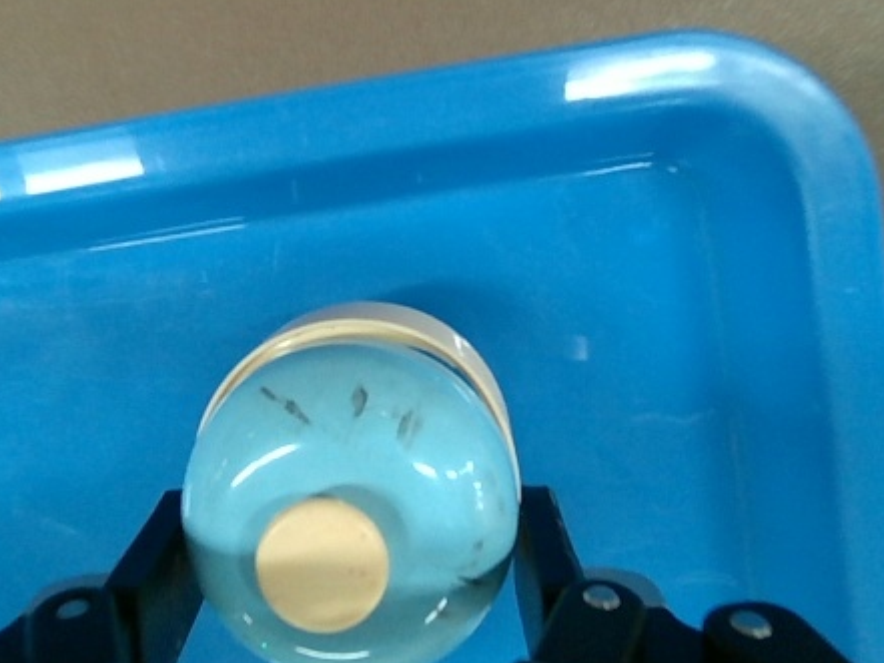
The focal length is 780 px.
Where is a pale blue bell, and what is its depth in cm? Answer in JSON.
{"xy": [349, 493], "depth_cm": 11.8}
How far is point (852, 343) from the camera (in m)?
0.143
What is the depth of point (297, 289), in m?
0.177
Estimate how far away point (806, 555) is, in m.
0.157
